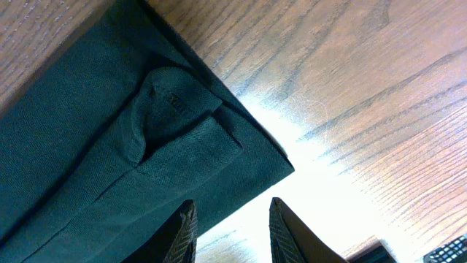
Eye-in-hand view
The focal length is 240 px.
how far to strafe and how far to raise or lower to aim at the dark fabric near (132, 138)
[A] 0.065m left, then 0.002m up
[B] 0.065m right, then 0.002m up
A

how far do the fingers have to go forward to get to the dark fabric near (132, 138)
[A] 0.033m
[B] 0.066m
B

